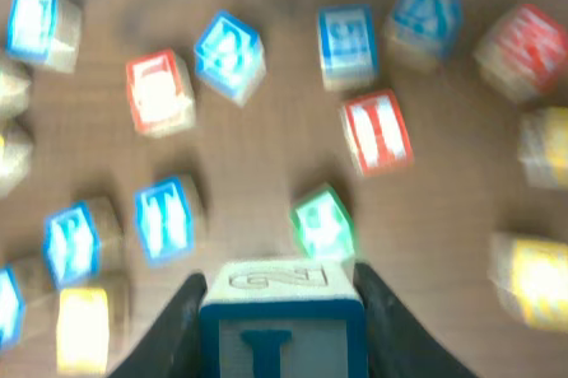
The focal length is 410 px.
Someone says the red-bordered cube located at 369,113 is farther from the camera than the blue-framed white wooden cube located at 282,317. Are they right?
yes
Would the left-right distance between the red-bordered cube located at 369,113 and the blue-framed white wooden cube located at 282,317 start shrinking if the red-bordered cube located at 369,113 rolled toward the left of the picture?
yes
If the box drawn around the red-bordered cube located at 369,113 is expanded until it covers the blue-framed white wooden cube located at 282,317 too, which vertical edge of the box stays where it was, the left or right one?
right
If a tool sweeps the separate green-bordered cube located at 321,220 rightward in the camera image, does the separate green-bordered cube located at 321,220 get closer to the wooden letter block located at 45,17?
no
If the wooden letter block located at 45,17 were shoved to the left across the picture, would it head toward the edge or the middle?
the edge
